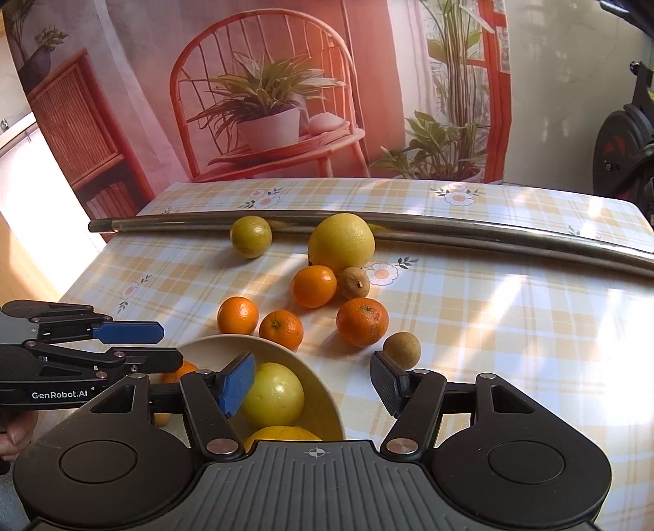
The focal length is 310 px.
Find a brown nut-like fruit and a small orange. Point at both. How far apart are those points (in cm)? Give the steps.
Brown nut-like fruit: pixel (352, 281), depth ~ 25.0 cm
Small orange: pixel (314, 284), depth ~ 25.2 cm
Offset across the image ~ 3.2 cm
Depth offset = 25.2 - 25.0 = 0.2 cm
Straight-line distance = sqrt(offset across the image**2 + depth offset**2) = sqrt(3.2**2 + 0.2**2) = 3.2 cm
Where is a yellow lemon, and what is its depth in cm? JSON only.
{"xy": [273, 432], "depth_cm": 14.9}
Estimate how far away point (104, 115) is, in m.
0.469
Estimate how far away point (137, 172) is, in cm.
58.9
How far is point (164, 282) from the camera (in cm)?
35.0
